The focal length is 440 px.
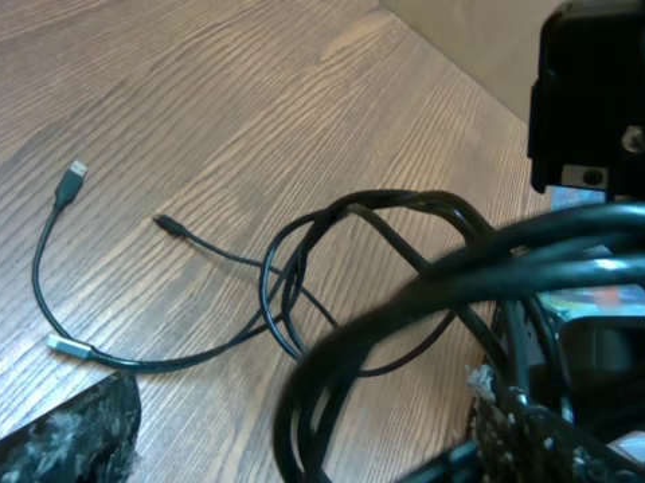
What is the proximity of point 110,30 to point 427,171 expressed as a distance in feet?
1.368

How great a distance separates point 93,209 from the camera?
365mm

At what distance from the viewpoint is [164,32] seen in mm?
498

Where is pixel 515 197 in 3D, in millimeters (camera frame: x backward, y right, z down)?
(-667, 293, -66)

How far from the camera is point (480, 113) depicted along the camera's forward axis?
2.427ft

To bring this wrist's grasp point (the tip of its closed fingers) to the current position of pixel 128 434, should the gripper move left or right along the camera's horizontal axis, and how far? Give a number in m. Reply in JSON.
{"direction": "left", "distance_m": 0.037}

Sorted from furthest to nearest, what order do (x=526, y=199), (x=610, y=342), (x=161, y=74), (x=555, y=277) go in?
(x=526, y=199) → (x=161, y=74) → (x=610, y=342) → (x=555, y=277)

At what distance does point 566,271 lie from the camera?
0.065m

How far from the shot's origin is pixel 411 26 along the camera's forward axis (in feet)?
2.518

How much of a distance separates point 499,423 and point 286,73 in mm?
544

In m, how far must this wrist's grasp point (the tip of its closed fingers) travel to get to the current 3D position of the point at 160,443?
0.267

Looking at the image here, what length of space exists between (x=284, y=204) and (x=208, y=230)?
90 mm

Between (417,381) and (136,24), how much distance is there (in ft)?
1.608

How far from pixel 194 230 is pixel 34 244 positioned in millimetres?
125

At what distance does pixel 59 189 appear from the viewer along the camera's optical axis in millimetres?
357

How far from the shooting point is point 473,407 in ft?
1.473

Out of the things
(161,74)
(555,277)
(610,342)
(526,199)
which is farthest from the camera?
(526,199)

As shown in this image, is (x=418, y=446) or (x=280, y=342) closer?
(x=280, y=342)

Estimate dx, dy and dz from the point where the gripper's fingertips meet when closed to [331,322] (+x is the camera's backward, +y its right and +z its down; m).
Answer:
(-0.323, 0.011, 0.044)

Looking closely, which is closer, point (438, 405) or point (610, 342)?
point (610, 342)

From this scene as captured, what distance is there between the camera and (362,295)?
45.1cm

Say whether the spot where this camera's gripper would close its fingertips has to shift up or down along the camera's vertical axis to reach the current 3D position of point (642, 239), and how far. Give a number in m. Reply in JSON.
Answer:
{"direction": "up", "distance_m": 0.034}

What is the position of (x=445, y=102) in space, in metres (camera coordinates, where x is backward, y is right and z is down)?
(-0.704, 0.197, -0.224)

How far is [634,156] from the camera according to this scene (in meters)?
0.122

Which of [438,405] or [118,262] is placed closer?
[118,262]

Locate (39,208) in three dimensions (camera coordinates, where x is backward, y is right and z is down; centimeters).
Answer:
(-34.6, -22.8, -2.6)

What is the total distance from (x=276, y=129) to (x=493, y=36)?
0.454 metres
